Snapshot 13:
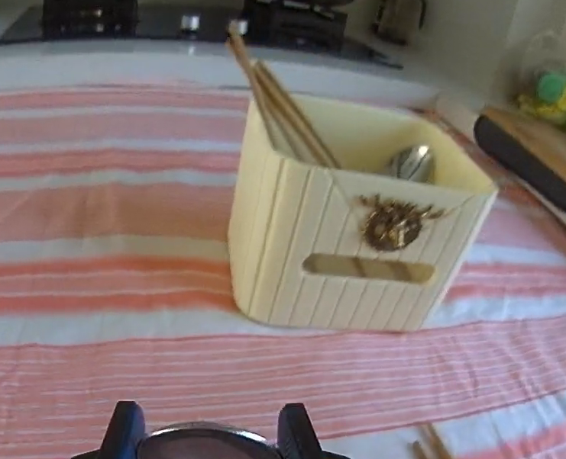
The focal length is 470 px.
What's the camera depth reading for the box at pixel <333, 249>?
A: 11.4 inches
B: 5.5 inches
A

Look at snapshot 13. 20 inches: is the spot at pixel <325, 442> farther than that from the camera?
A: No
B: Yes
A

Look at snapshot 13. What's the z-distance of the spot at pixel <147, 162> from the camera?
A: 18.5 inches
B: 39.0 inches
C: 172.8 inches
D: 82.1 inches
A

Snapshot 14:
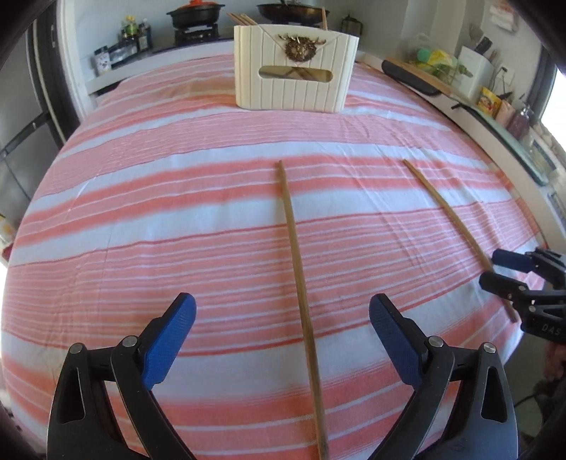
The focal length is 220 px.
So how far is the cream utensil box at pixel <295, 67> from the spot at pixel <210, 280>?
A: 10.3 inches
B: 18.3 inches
A

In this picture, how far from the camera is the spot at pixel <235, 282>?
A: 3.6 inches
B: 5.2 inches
B

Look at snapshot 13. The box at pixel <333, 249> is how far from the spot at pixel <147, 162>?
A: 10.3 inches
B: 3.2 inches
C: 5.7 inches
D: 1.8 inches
A

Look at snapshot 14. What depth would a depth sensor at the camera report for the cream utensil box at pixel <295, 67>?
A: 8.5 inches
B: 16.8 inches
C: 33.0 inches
A

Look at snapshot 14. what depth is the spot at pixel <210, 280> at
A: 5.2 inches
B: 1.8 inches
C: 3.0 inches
A

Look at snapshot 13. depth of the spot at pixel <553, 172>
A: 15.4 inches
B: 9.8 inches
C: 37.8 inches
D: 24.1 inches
D

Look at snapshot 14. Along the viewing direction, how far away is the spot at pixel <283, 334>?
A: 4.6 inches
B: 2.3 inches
A

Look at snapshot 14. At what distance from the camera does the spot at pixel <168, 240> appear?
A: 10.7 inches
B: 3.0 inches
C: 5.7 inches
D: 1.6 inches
C

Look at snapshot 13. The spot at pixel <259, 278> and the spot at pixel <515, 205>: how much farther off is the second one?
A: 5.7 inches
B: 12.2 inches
B

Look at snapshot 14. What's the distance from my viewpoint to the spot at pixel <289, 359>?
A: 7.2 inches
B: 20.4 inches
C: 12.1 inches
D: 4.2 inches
D

